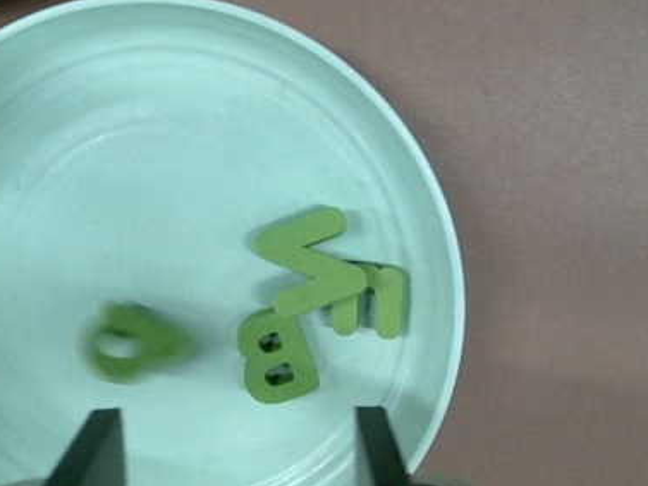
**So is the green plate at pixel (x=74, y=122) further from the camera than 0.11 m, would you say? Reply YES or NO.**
YES

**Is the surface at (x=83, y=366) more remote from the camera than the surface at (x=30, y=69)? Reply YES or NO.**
YES

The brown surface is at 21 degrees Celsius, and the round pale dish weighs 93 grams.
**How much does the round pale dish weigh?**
The round pale dish weighs 93 grams.

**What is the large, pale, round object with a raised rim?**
A plate or shallow bowl

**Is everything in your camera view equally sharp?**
No, one piece on the left is blurred while the others are fairly sharp.

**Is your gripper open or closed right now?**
The gripper is open, with its two fingers spread well apart.

